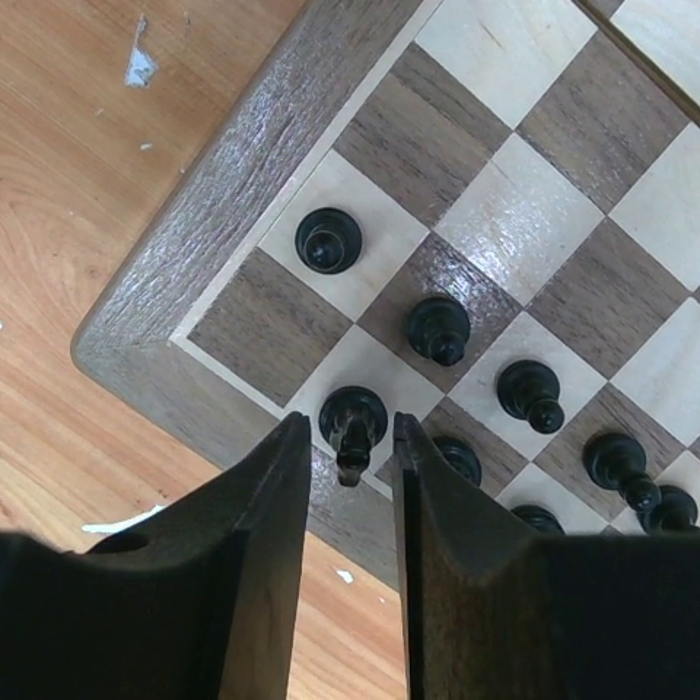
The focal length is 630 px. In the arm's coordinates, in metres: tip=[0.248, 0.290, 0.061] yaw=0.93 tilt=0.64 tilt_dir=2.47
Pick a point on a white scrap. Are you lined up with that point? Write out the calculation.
White scrap: at (143, 66)
Going straight down, the gripper lands at: (351, 417)
Error right in the picture ≈ -0.056 m
Error up in the picture ≈ 0.088 m
Picture right, in the arm's axes = (cos(yaw), sin(yaw)) = (cos(0.93), sin(0.93)) = (0.598, 0.802)
Picture up, in the arm's axes = (-sin(yaw), cos(yaw)) = (-0.802, 0.598)
Move = error right * picture right + error up * picture up = -0.056 * (0.598, 0.802) + 0.088 * (-0.802, 0.598) = (-0.104, 0.008) m
Target = tip + move = (0.248, 0.290) + (-0.104, 0.008) = (0.144, 0.298) m
Distance to move = sqrt((-0.104)^2 + 0.008^2) = 0.104 m
Lined up (within 0.02 m)? 0.104 >= 0.02, so no
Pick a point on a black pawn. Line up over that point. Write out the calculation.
Black pawn: at (525, 387)
Going straight down, the gripper lands at: (351, 417)
Error right in the picture ≈ 0.043 m
Error up in the picture ≈ 0.007 m
Picture right, in the arm's axes = (cos(yaw), sin(yaw)) = (cos(0.93), sin(0.93)) = (0.598, 0.802)
Picture up, in the arm's axes = (-sin(yaw), cos(yaw)) = (-0.802, 0.598)
Move = error right * picture right + error up * picture up = 0.043 * (0.598, 0.802) + 0.007 * (-0.802, 0.598) = (0.020, 0.039) m
Target = tip + move = (0.248, 0.290) + (0.020, 0.039) = (0.268, 0.329) m
Distance to move = sqrt(0.020^2 + 0.039^2) = 0.044 m
Lined up already (within 0.02 m)? 0.044 >= 0.02, so no
